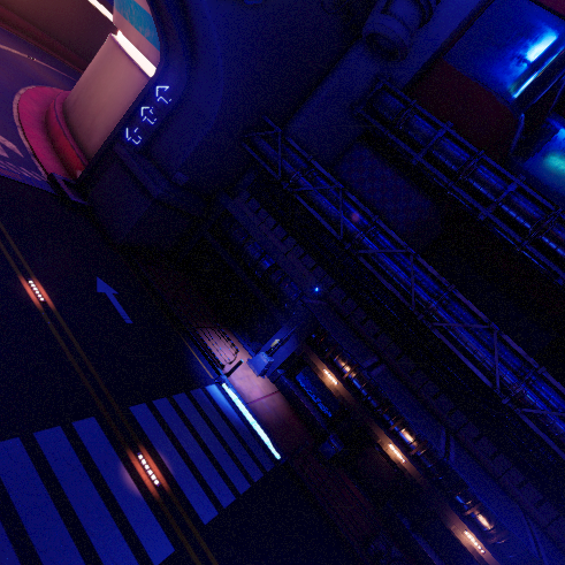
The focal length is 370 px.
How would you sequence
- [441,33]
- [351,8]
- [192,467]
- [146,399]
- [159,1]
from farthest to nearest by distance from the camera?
[441,33] > [351,8] > [159,1] > [146,399] > [192,467]

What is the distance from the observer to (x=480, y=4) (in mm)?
21927

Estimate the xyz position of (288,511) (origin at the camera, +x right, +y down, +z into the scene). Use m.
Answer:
(0.28, 8.96, 14.09)

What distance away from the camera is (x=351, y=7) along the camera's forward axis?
1987cm

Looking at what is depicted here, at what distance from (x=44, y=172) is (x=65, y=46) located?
40405 mm

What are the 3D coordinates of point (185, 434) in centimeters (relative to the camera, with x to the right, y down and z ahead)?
(-347, 562, 1370)

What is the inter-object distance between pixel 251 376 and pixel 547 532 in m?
15.3

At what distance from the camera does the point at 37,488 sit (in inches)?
359

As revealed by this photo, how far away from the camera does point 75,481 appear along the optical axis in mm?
9805

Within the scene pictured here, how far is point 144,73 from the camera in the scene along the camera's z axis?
926 inches

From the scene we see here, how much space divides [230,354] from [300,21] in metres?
17.4

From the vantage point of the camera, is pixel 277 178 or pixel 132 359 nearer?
pixel 132 359

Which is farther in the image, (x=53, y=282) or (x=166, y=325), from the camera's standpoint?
(x=166, y=325)

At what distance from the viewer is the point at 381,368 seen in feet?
53.9

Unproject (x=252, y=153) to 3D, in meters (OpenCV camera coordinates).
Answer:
(-1.60, -7.34, 21.64)

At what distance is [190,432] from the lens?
13.9 meters

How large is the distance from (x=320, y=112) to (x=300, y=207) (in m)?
5.92

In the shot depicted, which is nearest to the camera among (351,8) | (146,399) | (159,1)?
(146,399)

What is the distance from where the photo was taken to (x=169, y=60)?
21053 mm

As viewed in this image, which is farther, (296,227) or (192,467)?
(296,227)

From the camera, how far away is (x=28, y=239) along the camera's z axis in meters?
16.4

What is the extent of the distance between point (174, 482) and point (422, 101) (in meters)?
24.6

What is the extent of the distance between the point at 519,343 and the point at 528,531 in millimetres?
15568
